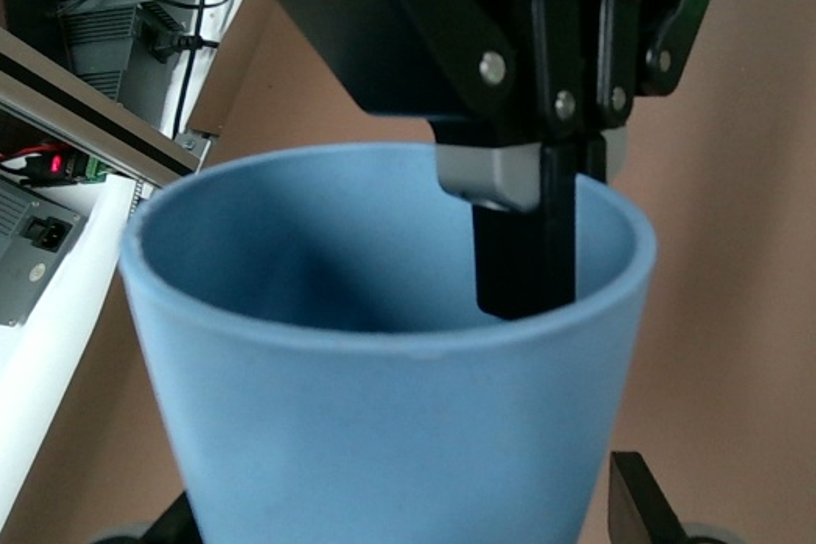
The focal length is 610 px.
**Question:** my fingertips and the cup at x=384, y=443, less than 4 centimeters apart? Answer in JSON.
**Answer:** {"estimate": false}

